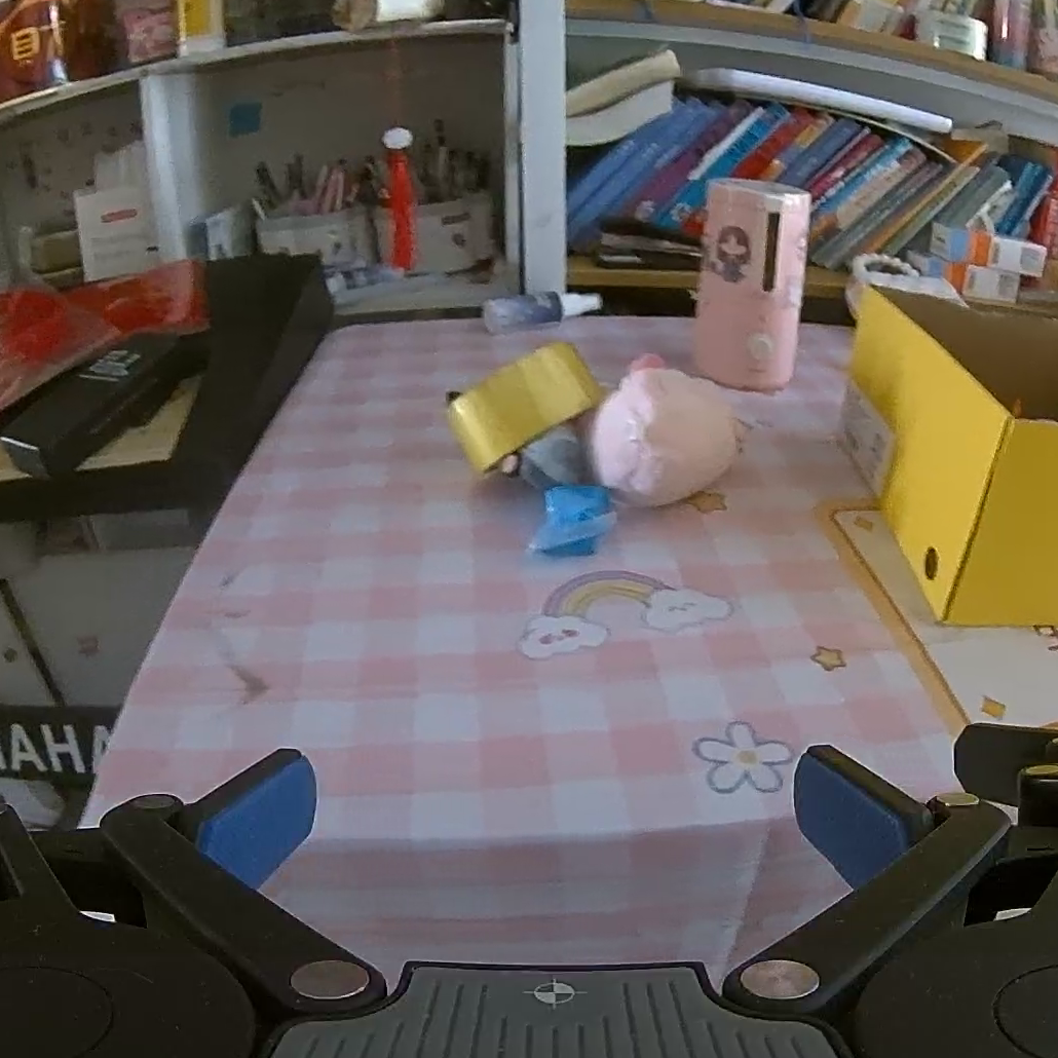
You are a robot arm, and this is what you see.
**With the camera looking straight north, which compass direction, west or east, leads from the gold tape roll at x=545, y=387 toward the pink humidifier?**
east

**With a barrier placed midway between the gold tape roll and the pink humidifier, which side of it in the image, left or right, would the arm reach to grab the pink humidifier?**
right

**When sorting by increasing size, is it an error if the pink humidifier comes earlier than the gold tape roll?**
yes

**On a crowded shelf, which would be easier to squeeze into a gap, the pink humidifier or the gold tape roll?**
the gold tape roll

